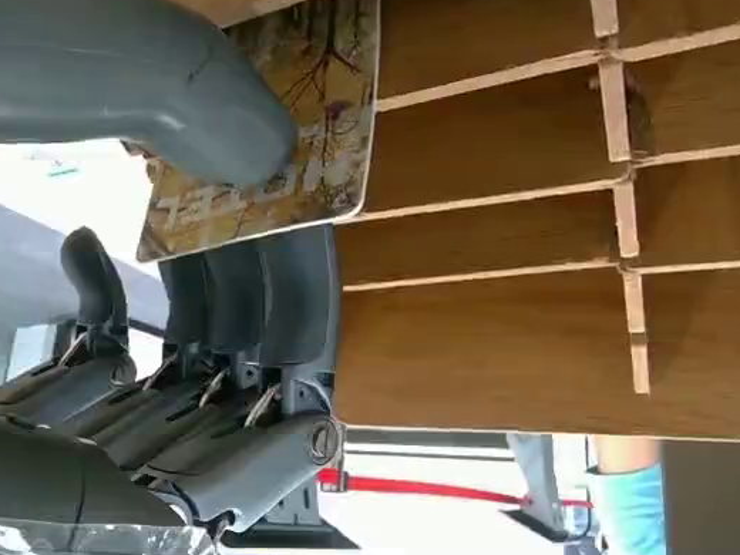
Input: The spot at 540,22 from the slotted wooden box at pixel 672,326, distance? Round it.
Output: 11 cm
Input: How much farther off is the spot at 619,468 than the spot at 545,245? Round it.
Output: 68 cm
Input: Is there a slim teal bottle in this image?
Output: nope
